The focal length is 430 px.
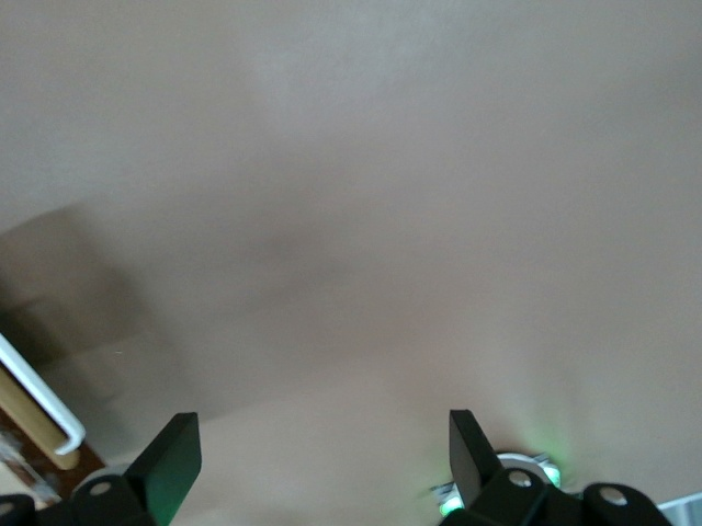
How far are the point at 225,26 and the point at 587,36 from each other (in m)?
0.40

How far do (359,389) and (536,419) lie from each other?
28.8 cm

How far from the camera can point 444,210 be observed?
1.748 feet

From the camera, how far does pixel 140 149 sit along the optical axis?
49.4 centimetres

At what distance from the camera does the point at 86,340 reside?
1.924 feet

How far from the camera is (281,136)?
49.4 centimetres

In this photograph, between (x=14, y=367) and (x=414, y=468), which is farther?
(x=414, y=468)

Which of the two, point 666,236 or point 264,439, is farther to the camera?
point 264,439

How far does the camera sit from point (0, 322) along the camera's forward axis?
0.57m

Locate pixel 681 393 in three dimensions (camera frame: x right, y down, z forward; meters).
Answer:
(0.509, 0.201, 0.653)

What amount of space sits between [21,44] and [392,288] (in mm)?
501

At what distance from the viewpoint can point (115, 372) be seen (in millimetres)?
608

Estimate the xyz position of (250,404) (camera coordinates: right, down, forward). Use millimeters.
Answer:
(-155, 211, 637)

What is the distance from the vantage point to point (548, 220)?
0.54m

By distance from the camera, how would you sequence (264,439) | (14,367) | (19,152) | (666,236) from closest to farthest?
1. (14,367)
2. (19,152)
3. (666,236)
4. (264,439)

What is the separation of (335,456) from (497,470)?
624 millimetres

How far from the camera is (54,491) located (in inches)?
17.54
